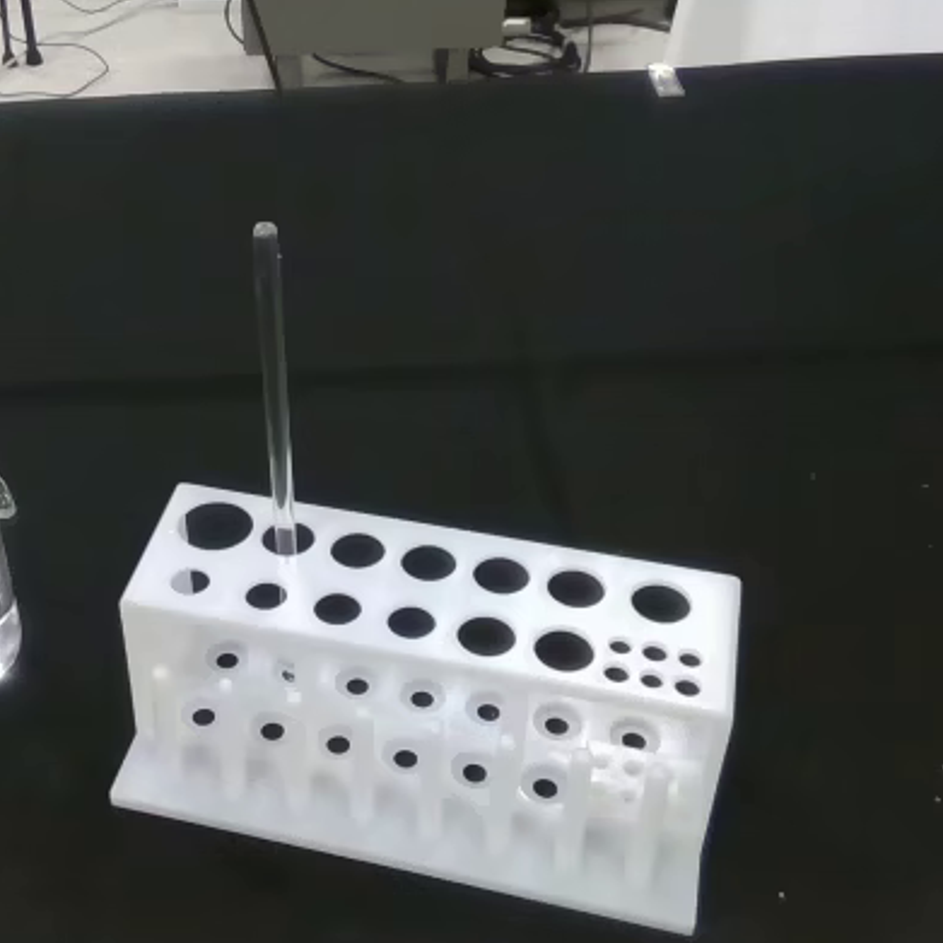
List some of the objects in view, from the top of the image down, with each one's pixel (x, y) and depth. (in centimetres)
- black cable: [555, 54]; 270.5 cm
- clear plastic clip: [664, 78]; 105.9 cm
- glass stirring rod: [266, 239]; 46.7 cm
- white test tube rack: [541, 722]; 54.1 cm

